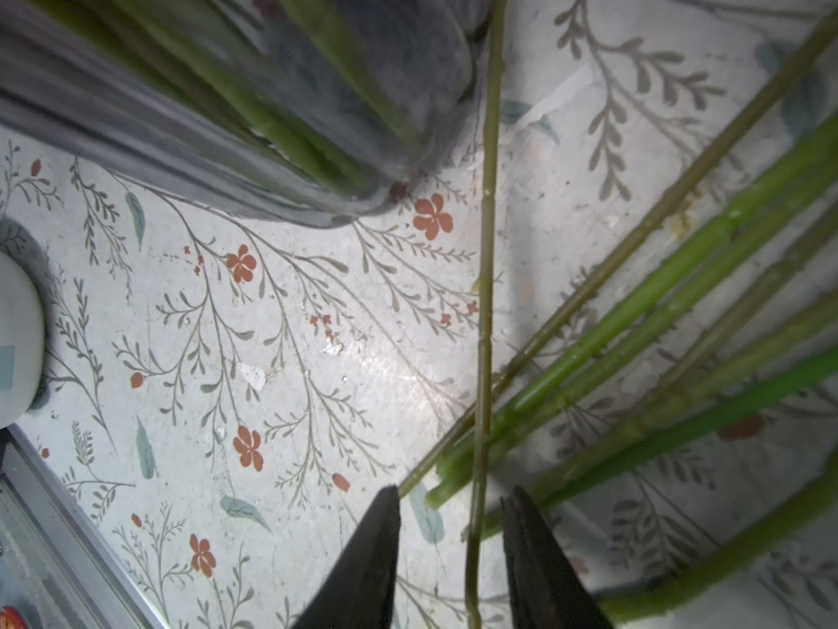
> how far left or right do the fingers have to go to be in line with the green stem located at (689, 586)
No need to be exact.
For the green stem located at (689, 586): 64mm to the right.
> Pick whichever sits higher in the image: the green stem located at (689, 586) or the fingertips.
The fingertips are higher in the image.
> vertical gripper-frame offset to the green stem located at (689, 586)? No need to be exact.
A correction of 17mm down.
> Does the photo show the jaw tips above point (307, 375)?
No.
